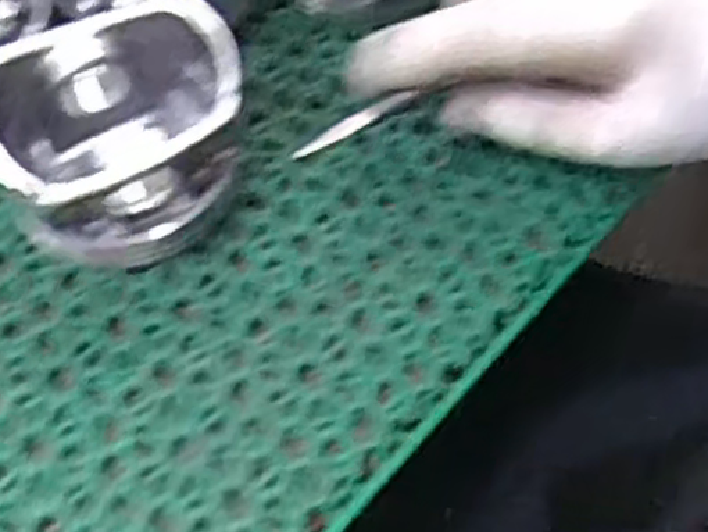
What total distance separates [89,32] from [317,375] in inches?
4.88

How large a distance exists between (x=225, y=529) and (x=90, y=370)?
62mm

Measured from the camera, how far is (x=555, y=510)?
517 mm

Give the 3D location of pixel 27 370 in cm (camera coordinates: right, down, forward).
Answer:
(-9.8, 3.1, 30.9)

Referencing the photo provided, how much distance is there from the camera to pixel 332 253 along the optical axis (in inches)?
13.14

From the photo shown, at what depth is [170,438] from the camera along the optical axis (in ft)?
0.99

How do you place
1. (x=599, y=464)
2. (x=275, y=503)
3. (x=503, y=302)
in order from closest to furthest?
(x=275, y=503)
(x=503, y=302)
(x=599, y=464)

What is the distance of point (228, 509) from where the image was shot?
0.974ft

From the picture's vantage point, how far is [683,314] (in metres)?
0.56

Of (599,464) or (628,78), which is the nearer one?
(628,78)

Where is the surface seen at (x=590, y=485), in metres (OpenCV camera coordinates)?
(0.111, 0.103, 0.520)

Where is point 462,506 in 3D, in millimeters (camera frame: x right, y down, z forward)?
(52, 117, 530)

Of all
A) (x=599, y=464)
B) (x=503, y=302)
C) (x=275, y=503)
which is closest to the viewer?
(x=275, y=503)

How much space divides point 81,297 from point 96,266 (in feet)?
0.04

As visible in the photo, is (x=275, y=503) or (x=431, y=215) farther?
(x=431, y=215)

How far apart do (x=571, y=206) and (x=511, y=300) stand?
4.0 centimetres

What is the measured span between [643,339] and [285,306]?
0.28 m

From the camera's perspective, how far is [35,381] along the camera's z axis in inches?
12.12

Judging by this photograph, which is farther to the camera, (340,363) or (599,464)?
(599,464)

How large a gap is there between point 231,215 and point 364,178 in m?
0.05

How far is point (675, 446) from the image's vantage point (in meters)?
0.52

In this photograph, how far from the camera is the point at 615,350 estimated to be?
548 millimetres

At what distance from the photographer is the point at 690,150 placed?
32.7 cm
